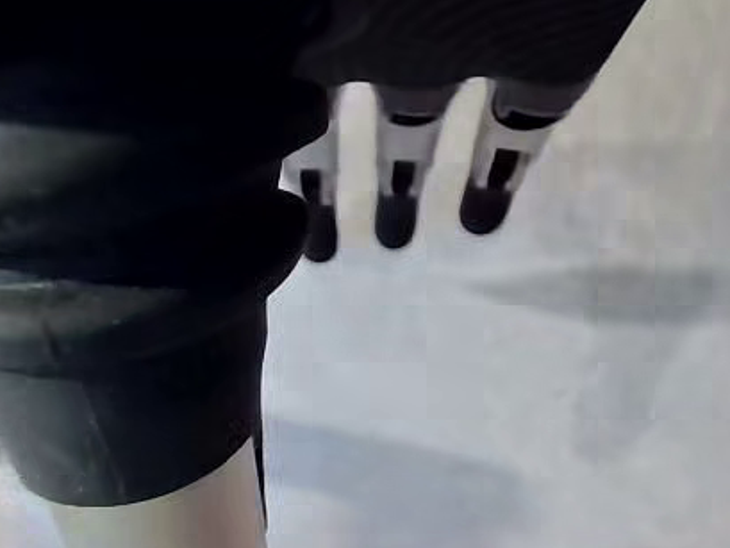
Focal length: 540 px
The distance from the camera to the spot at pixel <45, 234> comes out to 0.047 metres.
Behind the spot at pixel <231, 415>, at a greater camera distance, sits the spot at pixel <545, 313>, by 0.140 metres.
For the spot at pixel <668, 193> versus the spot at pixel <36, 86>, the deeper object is the spot at pixel <668, 193>.
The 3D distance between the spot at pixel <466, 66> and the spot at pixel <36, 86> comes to 0.063 metres.
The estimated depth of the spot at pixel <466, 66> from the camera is 0.086 metres.
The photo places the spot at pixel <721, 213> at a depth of 0.206 metres.
